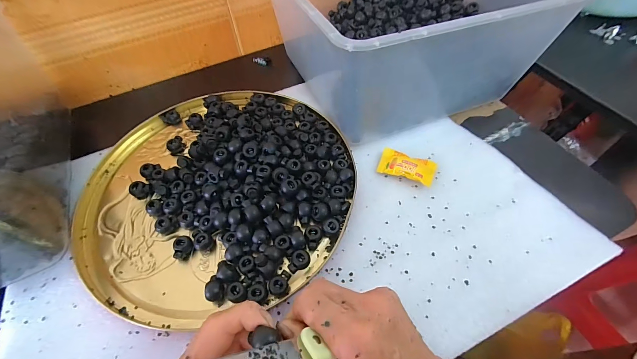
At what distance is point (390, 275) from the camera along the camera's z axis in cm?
26.7

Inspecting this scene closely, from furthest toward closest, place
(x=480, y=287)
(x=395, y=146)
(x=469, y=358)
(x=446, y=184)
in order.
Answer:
(x=469, y=358)
(x=395, y=146)
(x=446, y=184)
(x=480, y=287)

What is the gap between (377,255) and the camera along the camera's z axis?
0.279 meters

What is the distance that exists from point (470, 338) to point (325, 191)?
180 millimetres

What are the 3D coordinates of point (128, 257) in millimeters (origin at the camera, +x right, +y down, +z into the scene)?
(-188, 77, 289)

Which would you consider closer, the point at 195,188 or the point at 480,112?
the point at 195,188

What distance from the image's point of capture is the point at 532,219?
28.5 cm

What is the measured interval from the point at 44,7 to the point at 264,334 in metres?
0.455

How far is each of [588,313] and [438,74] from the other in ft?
2.793

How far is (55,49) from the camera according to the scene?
373 mm

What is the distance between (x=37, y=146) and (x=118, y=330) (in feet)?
0.685

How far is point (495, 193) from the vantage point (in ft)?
0.999

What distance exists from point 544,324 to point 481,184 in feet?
1.798

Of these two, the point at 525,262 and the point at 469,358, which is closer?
the point at 525,262

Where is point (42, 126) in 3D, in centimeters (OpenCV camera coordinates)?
(-29.9, -5.7, 31.6)

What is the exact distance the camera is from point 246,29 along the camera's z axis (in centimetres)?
48.4

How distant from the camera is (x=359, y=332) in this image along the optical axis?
0.169 m

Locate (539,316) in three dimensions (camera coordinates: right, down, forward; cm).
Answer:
(48.9, 30.4, 64.7)

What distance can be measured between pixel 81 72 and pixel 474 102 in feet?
1.782

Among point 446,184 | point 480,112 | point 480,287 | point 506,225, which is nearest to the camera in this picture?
point 480,287

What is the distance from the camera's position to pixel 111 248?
0.294 meters

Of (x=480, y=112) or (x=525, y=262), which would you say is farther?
(x=480, y=112)

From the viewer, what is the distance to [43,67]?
372 mm
